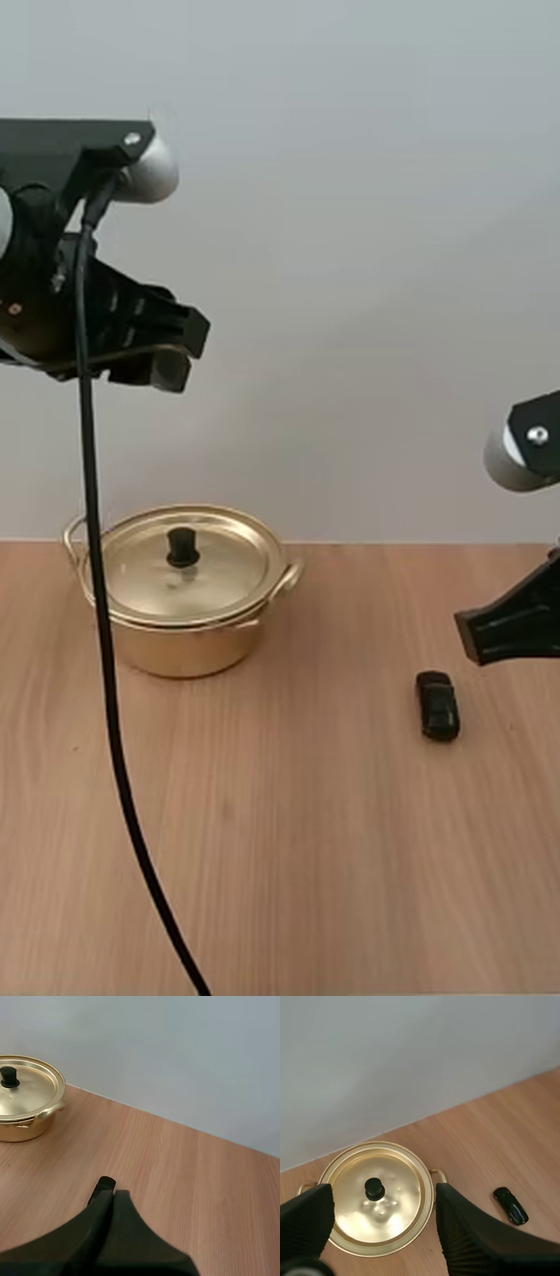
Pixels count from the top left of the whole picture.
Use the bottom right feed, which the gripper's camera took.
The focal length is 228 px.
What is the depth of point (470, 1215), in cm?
7.8
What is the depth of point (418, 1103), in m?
0.441
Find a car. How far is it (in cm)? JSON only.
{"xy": [510, 1204], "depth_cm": 37.5}
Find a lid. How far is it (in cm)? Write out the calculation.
Position in the image: (393, 1212)
Edges: (368, 1142), (388, 1254)
Apparent size = √((388 - 368)² + (1254 - 1142)²) = 114 px
Real size ≈ 16.3 cm
Distance = focal length × real size / apparent size = 228 × 16.3 / 114 = 32.6 cm
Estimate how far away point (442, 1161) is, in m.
0.437
